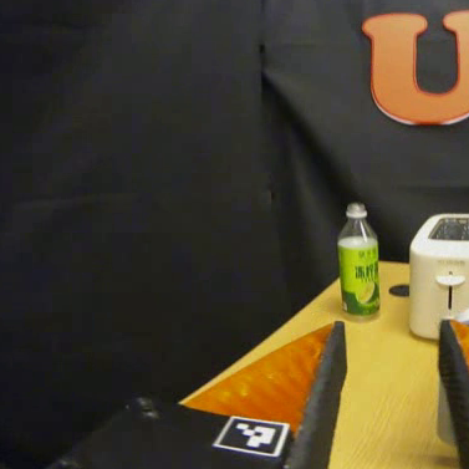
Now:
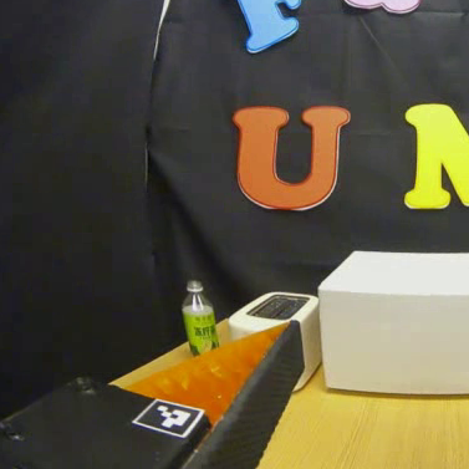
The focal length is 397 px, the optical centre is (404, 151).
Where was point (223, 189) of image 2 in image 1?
[353, 106]
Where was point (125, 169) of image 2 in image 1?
[235, 91]
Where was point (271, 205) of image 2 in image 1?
[413, 120]
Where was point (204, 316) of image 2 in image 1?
[368, 250]
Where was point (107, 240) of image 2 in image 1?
[215, 173]
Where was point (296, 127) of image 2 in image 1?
[437, 33]
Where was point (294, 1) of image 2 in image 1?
out of view
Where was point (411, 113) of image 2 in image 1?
out of view
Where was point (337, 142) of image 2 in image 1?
out of view
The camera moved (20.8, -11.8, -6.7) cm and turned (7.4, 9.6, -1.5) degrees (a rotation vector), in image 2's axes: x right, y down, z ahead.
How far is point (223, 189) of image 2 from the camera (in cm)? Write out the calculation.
Match in image 1: (353, 106)
Lens distortion: too large to triangulate
Depth ≈ 94.4 cm
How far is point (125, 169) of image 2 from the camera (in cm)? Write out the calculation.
Match in image 1: (235, 91)
Lens distortion: too large to triangulate
Depth ≈ 85.3 cm
